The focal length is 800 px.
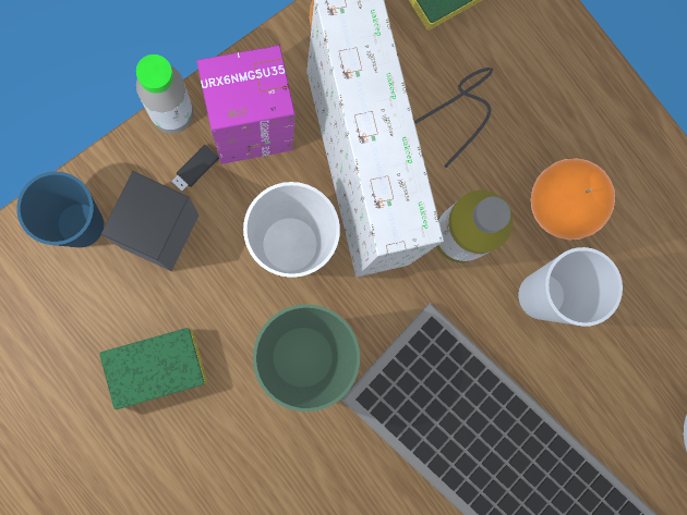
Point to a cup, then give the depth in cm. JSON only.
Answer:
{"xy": [574, 289], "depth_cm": 78.8}

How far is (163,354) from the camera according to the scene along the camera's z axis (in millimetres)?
738

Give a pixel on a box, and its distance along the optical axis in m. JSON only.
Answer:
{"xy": [151, 221], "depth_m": 0.696}

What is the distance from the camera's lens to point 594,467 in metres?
0.783

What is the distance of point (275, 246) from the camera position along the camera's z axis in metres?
0.793

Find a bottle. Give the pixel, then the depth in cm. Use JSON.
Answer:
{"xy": [164, 94], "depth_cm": 70.4}

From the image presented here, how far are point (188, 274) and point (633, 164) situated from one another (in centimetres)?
47.2

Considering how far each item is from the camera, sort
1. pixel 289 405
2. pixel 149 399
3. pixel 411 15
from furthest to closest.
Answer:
pixel 411 15 > pixel 149 399 > pixel 289 405

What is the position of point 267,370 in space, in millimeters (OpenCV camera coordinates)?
(-69, 104, 727)

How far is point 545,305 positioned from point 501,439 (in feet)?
0.501

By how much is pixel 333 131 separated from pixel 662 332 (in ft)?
1.309

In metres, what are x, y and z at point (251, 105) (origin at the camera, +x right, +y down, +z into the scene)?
(-0.079, -0.130, 0.686)

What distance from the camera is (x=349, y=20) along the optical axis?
648 mm

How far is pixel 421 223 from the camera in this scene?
633mm

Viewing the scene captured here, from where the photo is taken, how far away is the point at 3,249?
774mm

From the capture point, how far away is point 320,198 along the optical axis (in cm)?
71.1

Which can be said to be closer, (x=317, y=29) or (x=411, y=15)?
(x=317, y=29)

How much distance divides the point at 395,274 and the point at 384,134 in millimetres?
202

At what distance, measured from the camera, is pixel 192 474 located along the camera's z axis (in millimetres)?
763

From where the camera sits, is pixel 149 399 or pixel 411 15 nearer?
pixel 149 399
